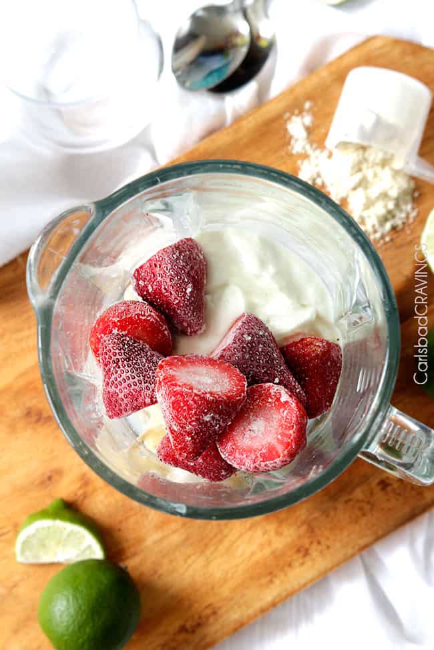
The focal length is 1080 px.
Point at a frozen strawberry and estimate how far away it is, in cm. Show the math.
Location: (197, 400)
Opposite edges: (187, 459), (205, 357)
Apparent size = √((205 - 187)² + (459 - 357)²) = 104 px
Actual size ≈ 4.0 cm
Distance from the camera = focal length · actual size / apparent size = 1080 · 4.0 / 104 = 41.5 cm
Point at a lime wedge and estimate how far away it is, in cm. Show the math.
Location: (58, 537)
Opposite edges: (17, 538), (100, 535)
Apparent size = √((100 - 17)² + (538 - 535)²) = 83 px
Actual size ≈ 3.9 cm
Distance from the camera = focal length · actual size / apparent size = 1080 · 3.9 / 83 = 50.7 cm
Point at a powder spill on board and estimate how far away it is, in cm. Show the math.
Location: (354, 179)
Opposite edges: (284, 116), (409, 223)
Apparent size = √((409 - 284)² + (223 - 116)²) = 165 px
Actual size ≈ 7.8 cm
Distance from the camera = focal length · actual size / apparent size = 1080 · 7.8 / 165 = 51.1 cm
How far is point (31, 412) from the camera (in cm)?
51.7
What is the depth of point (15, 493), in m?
0.52
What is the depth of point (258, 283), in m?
0.46
